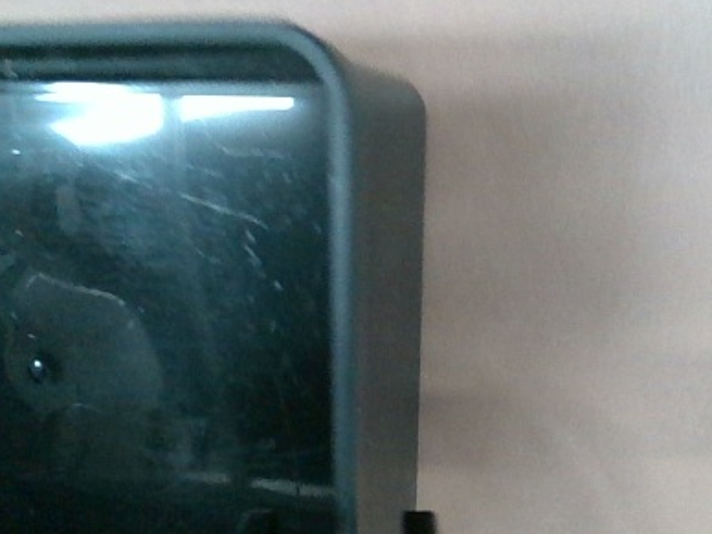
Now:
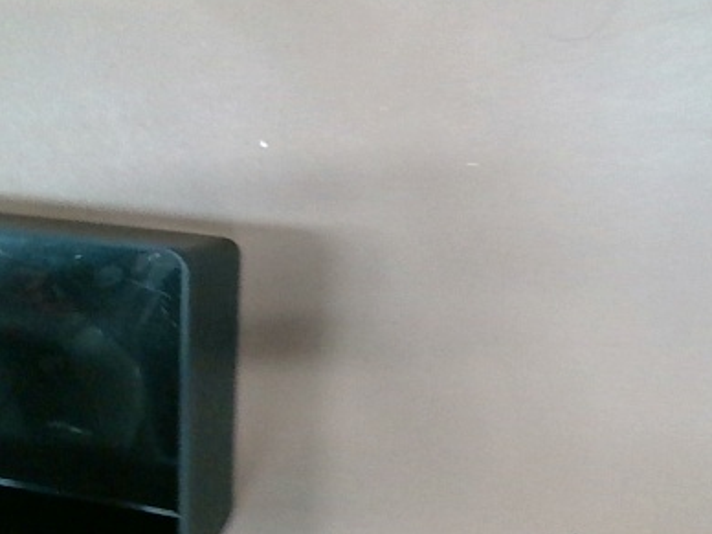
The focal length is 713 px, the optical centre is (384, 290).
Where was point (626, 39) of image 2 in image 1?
out of view
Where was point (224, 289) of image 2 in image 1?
[404, 218]
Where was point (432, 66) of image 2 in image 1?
out of view
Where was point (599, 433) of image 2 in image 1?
out of view
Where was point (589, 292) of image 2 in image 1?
out of view
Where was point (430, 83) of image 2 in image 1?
out of view
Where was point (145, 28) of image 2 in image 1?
out of view
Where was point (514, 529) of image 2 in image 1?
out of view
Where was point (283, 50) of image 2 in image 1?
out of view
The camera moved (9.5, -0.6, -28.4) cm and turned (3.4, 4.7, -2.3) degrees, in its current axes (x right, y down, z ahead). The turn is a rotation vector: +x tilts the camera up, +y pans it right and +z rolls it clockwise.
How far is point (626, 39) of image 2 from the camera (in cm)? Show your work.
Same point in image 1: out of view, so can't triangulate
Depth by eye ≈ 42.1 cm
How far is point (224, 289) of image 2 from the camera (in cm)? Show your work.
Same point in image 1: (404, 218)
Lens distortion: small
Without the rotation = (404, 218) rotated by (-3.4, -4.7, 2.3) degrees = (348, 260)
Shift in x = 348 - 224 = 124 px
Pixels from centre = 348 - 384 = -36 px
Depth = (focal length * move right - pixels from centre * move ahead) / shift = (713 * 9.5 - (-36) * (-28.4)) / 124 = (6773.5 - 1022.4) / 124 = 5751.1 / 124 = 46.4 cm
